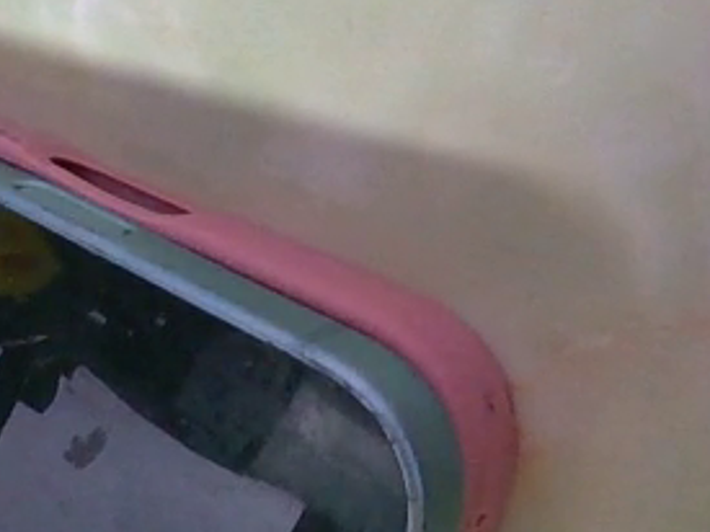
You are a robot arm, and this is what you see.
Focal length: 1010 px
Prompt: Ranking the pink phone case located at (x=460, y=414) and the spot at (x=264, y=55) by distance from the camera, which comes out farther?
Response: It would be the spot at (x=264, y=55).

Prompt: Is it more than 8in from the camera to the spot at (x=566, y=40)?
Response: No.

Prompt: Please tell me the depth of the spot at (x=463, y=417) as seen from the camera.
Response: 8.5cm, roughly.

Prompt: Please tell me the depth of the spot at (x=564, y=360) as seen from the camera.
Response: It's roughly 9.2cm from the lens.

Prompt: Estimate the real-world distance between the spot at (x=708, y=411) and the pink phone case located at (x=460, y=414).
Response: I get 2.1cm.

